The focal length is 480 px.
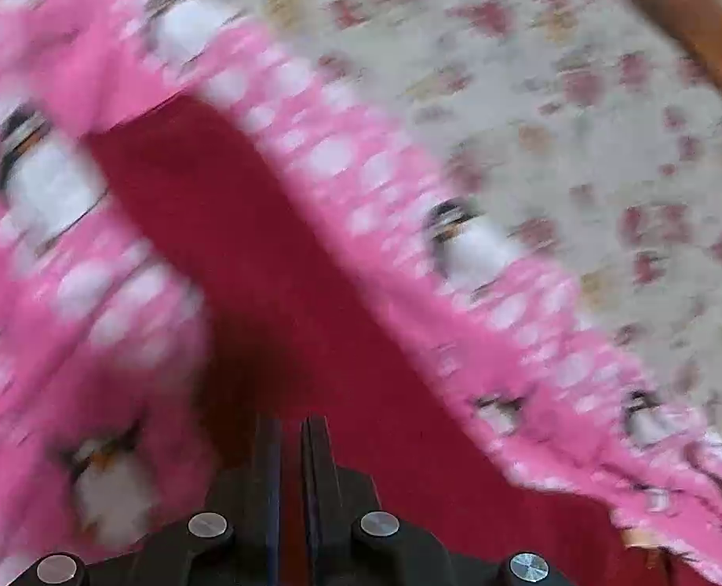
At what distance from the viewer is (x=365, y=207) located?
236mm

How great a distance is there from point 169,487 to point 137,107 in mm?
165

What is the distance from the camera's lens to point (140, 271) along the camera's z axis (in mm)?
172

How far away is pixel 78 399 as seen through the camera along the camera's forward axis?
0.458ft

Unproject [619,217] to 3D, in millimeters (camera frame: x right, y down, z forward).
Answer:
(179, -52, 296)

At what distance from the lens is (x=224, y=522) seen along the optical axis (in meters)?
0.073

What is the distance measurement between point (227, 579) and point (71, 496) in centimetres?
9.5

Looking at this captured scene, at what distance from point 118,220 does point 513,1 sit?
26.9 cm

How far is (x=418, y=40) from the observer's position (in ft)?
0.862

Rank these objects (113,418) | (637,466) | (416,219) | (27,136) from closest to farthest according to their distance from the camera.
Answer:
(27,136), (113,418), (416,219), (637,466)

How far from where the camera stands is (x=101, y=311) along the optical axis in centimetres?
15.4

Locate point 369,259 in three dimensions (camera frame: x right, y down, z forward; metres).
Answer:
(0.004, -0.017, 0.242)

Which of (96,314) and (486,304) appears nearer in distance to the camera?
(96,314)

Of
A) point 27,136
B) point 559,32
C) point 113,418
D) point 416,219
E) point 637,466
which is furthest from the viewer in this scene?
point 637,466

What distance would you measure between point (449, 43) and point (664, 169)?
17.8cm

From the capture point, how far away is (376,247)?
9.47 inches

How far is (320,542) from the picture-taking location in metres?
0.073

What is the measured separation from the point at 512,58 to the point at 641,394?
9.11 inches

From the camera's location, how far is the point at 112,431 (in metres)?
0.147

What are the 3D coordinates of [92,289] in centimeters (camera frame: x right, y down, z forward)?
(-9.4, -0.2, 15.1)

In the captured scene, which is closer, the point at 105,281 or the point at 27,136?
the point at 27,136

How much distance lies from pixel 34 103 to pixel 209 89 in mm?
90

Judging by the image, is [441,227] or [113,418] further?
[441,227]
